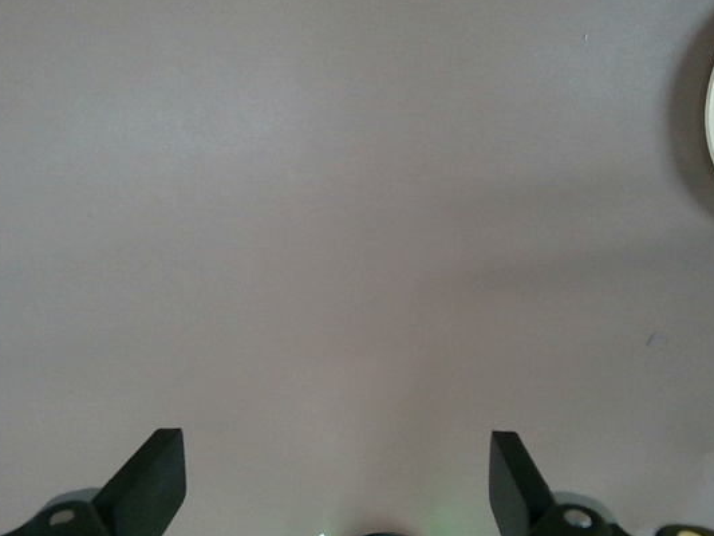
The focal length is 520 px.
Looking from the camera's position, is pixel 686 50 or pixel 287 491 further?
pixel 287 491

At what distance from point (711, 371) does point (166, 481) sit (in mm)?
730

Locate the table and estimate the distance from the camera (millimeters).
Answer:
(338, 475), 712 millimeters

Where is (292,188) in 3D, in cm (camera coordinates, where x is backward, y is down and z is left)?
(-62.5, -9.6, 7.7)

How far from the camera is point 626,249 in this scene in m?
0.63

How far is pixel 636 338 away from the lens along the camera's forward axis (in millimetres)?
650

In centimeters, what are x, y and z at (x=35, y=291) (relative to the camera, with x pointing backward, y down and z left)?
(-66.9, 3.0, 41.1)

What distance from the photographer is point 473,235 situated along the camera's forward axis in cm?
62.9

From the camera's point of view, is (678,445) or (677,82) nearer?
(677,82)

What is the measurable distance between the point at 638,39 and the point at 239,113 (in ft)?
1.52

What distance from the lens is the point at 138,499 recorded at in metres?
0.12

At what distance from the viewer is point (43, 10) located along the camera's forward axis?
59.3 cm

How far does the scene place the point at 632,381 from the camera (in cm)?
66.3

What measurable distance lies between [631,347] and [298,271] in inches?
17.16

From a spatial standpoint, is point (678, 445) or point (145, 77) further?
point (678, 445)

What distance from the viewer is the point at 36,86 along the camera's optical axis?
61.2 cm

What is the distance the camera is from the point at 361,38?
583mm

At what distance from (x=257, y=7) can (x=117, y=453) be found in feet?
1.99
